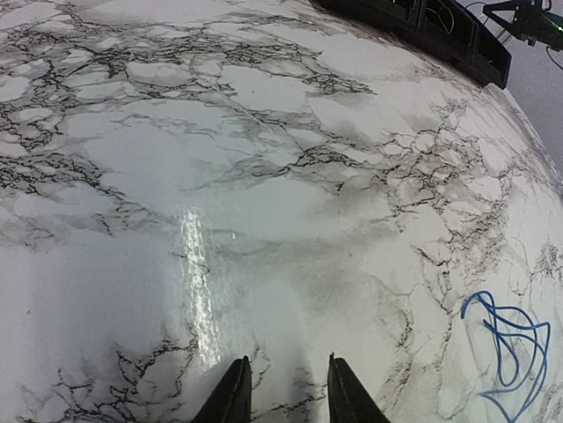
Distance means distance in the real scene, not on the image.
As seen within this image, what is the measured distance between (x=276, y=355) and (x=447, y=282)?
114 millimetres

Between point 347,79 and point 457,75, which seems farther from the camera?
point 457,75

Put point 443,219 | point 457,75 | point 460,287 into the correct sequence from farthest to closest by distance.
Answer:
point 457,75, point 443,219, point 460,287

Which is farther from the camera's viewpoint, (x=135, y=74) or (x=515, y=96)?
(x=515, y=96)

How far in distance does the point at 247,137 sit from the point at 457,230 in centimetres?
15.2

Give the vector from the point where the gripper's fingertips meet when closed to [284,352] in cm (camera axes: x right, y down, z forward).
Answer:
(-0.2, -0.1, 1.5)

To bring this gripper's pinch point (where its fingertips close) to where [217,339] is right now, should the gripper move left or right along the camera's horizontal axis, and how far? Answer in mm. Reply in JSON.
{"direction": "left", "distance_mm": 27}

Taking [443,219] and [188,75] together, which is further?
[443,219]

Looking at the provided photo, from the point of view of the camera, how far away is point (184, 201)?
0.121 metres

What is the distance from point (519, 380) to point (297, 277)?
0.631 ft

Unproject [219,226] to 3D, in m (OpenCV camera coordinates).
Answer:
(-0.028, 0.004, 0.122)

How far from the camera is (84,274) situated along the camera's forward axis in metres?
0.092

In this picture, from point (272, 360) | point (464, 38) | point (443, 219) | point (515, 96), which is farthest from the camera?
point (515, 96)

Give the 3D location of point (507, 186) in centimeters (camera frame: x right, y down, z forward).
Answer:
(23.6, -3.3, 25.8)

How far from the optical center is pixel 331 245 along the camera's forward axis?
139 millimetres

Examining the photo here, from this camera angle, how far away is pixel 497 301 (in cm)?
17.1

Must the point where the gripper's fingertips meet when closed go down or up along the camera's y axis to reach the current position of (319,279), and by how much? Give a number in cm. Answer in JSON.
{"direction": "up", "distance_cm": 2.6}

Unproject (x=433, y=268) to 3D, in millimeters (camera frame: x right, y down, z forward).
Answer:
(85, 30, 158)

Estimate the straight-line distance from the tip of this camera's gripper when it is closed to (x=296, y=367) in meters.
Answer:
0.015

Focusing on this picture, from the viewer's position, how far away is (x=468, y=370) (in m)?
0.136

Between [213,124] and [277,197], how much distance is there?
5.1cm

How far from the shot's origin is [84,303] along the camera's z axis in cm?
8.7

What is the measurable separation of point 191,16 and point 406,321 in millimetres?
251

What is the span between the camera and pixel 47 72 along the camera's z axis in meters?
0.119

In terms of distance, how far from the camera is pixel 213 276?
0.367 ft

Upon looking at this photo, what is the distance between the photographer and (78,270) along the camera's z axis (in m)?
0.091

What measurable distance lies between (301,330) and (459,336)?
0.102 m
